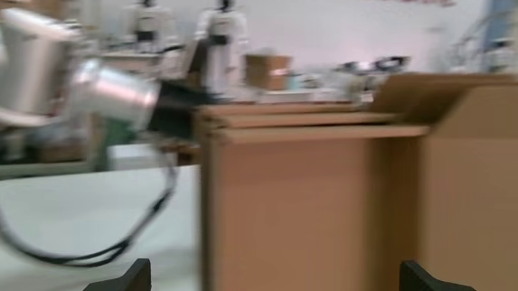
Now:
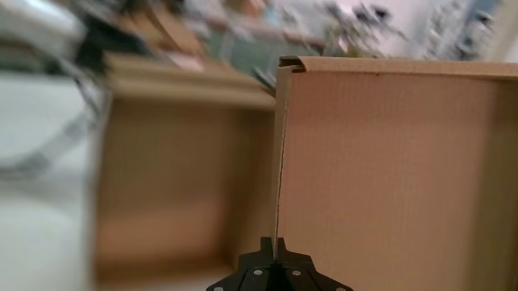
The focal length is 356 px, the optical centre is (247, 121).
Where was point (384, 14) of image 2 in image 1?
[402, 59]
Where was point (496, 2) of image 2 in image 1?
[508, 27]
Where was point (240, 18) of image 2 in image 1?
[265, 93]
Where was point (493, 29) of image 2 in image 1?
[515, 49]
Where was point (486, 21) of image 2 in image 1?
[505, 45]
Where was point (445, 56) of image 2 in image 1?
hidden
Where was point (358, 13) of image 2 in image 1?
[375, 63]
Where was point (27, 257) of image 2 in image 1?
out of view
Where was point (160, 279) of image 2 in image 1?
out of view
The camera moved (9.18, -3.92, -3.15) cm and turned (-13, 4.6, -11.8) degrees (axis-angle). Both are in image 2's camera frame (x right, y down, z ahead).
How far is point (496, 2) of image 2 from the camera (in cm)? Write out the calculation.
Same point in image 1: (508, 27)
Lens distortion: small
Corrected for the turn = (508, 27) rotated by (13, -4.6, 11.8) degrees = (504, -2)
Disparity in x = 504 - 496 = 8 px, too small to triangulate
Estimated depth ~ 488.7 cm
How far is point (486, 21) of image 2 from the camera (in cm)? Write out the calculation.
Same point in image 1: (505, 45)
Lens distortion: small
Corrected for the turn = (505, 45) rotated by (13, -4.6, 11.8) degrees = (495, 16)
Disparity in x = 495 - 486 = 9 px, too small to triangulate
Estimated depth ~ 480.2 cm
